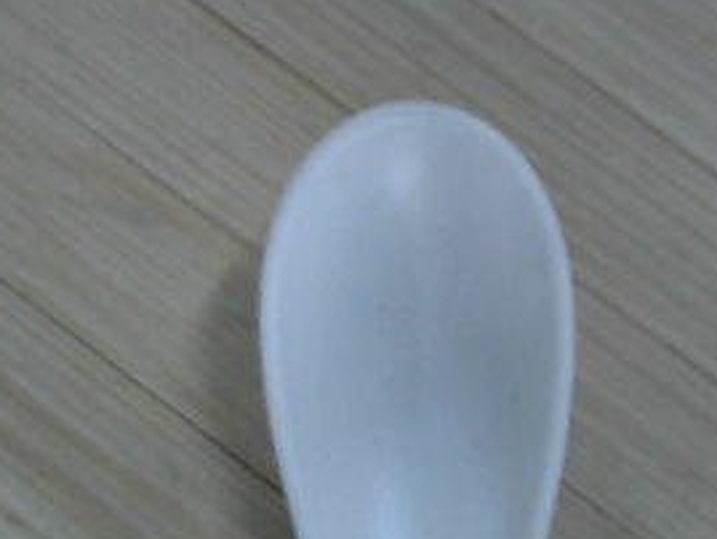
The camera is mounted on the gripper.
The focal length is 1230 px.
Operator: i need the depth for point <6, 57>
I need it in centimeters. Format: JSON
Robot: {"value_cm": 17.0}
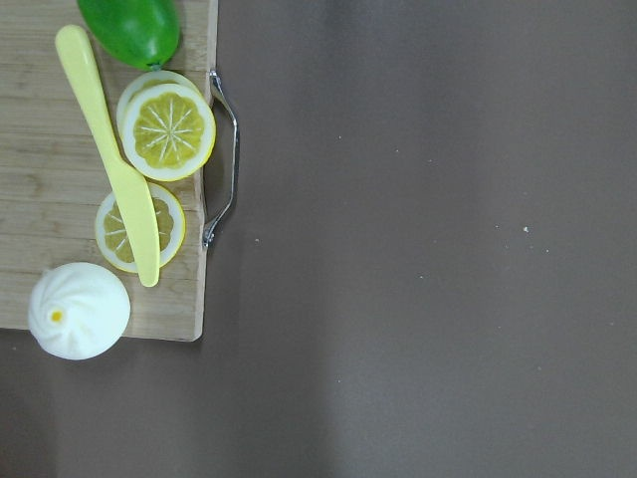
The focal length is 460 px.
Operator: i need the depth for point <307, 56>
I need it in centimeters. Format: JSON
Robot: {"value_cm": 30.5}
